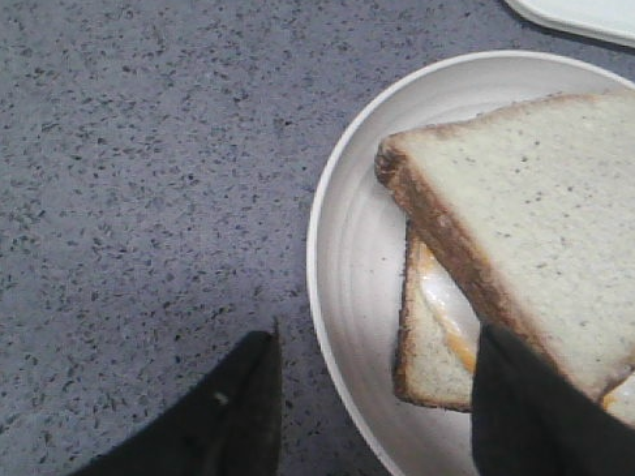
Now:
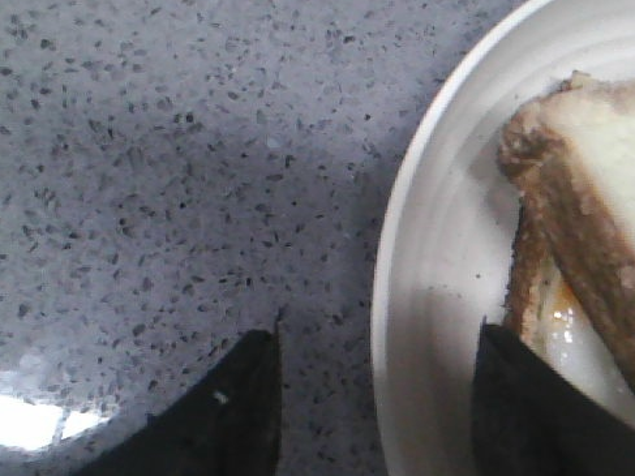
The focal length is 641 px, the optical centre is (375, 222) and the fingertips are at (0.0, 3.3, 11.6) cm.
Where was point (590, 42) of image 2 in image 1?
[440, 111]
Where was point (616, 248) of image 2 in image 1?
[435, 206]
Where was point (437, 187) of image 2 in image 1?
[349, 203]
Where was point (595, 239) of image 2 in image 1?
[426, 204]
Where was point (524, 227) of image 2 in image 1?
[408, 224]
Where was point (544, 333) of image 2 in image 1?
[419, 279]
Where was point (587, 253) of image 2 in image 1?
[424, 214]
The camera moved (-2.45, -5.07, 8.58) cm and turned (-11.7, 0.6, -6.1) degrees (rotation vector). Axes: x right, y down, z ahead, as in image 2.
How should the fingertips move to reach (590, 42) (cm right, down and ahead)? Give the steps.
Match in image 1: (440, 111)
Lens distortion: small
Without the rotation = (440, 111) rotated by (11.7, -0.6, 6.1) degrees = (456, -22)
Shift in x = 456 - 590 = -134 px
Pixels from centre = 456 - 375 = 81 px
Depth = (focal length * move right - pixels from centre * move ahead) / shift = (641 * (-2.45) - 81 * 8.58) / (-134) = (-1570.45 - 694.98) / (-134) = -2265.43 / (-134) = 16.9 cm
Right of the camera = (x - centre x) * depth / focal length = (590 - 375) * 16.9 / 641 = 5.7 cm
Down from the camera = (y - centre y) * depth / focal length = (42 - 222) * 16.9 / 641 = -4.7 cm
From the fingertips = (right, down, depth) - fingertips = (5.7, -4.7, 16.9) - (0.0, 3.3, 11.6) = (5.7, -8.0, 5.3) cm
Between the fingers? no
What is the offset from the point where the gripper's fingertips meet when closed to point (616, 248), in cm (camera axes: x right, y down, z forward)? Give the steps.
Match in image 1: (435, 206)
Lens distortion: small
Without the rotation = (435, 206) rotated by (11.7, -0.6, 6.1) degrees = (438, 79)
Shift in x = 438 - 616 = -178 px
Pixels from centre = 438 - 375 = 63 px
Depth = (focal length * move right - pixels from centre * move ahead) / shift = (641 * (-2.45) - 63 * 8.58) / (-178) = (-1570.45 - 540.54) / (-178) = -2110.99 / (-178) = 11.9 cm
Right of the camera = (x - centre x) * depth / focal length = (616 - 375) * 11.9 / 641 = 4.5 cm
Down from the camera = (y - centre y) * depth / focal length = (248 - 222) * 11.9 / 641 = 0.5 cm
From the fingertips = (right, down, depth) - fingertips = (4.5, 0.5, 11.9) - (0.0, 3.3, 11.6) = (4.5, -2.8, 0.3) cm
Between the fingers? no
